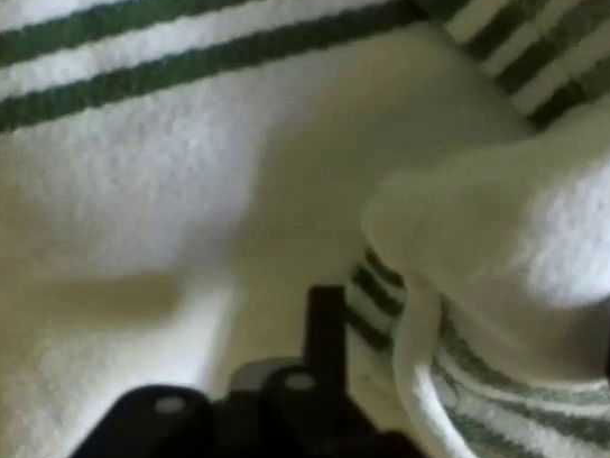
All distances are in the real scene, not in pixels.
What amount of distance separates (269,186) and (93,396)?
61mm

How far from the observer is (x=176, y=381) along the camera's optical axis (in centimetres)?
18.5

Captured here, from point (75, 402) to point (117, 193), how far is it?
4.9 centimetres

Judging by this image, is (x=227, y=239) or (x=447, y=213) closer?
(x=447, y=213)

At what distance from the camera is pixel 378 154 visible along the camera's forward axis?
16.9 centimetres

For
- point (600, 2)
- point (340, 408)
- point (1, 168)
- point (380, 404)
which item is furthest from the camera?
point (380, 404)

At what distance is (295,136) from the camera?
168 millimetres

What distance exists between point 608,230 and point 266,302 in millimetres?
75

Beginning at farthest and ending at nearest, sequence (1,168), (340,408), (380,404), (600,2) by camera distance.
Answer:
(380,404) → (1,168) → (600,2) → (340,408)

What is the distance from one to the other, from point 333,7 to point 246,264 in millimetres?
57

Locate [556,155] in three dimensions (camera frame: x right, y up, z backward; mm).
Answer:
(45, 13, -145)

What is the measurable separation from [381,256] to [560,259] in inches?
1.45

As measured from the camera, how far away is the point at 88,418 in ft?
0.595

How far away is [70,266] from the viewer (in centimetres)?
17.4

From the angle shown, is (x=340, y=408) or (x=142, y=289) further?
(x=142, y=289)

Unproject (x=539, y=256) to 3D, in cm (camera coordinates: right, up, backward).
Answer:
(4.2, -0.5, -14.7)

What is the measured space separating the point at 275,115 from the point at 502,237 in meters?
0.052

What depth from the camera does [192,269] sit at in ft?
0.579

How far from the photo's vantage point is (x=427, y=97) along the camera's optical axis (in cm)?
16.3

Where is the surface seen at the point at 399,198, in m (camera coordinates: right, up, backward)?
(0.019, 0.006, -0.161)

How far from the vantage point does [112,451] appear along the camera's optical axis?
0.346 ft

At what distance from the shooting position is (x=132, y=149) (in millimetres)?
165

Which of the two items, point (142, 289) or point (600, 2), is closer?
point (600, 2)
